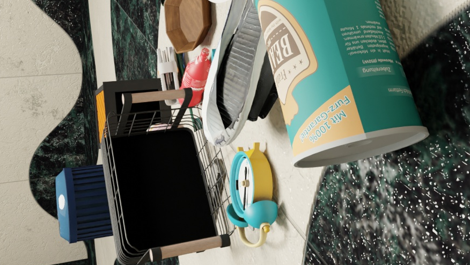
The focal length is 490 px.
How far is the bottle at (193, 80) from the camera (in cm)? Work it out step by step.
Edge pixels: (204, 47), (189, 107)
Physical size across the line of sight ~ 10.1 cm
Size in the image = sqrt((204 - 189)**2 + (107 - 47)**2) = 62 px
Distance from the camera = focal length * physical size / size in the image = 490 * 10.1 / 62 = 79.8 cm
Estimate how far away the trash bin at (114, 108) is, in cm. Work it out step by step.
Edge pixels: (96, 109), (170, 109)
Physical size across the line of sight ~ 16.8 cm
Size in the image = 170 - 96 = 74 px
Distance from the camera = focal length * physical size / size in the image = 490 * 16.8 / 74 = 111.2 cm
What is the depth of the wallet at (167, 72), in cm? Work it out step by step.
Edge pixels: (164, 48), (173, 104)
Physical size across the line of sight ~ 11.1 cm
Size in the image = sqrt((173 - 164)**2 + (104 - 48)**2) = 57 px
Distance from the camera = focal length * physical size / size in the image = 490 * 11.1 / 57 = 95.4 cm
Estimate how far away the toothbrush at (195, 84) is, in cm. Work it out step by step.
Edge pixels: (202, 48), (188, 108)
Physical size across the line of sight ~ 11.3 cm
Size in the image = sqrt((202 - 188)**2 + (108 - 48)**2) = 62 px
Distance from the camera = focal length * physical size / size in the image = 490 * 11.3 / 62 = 89.3 cm
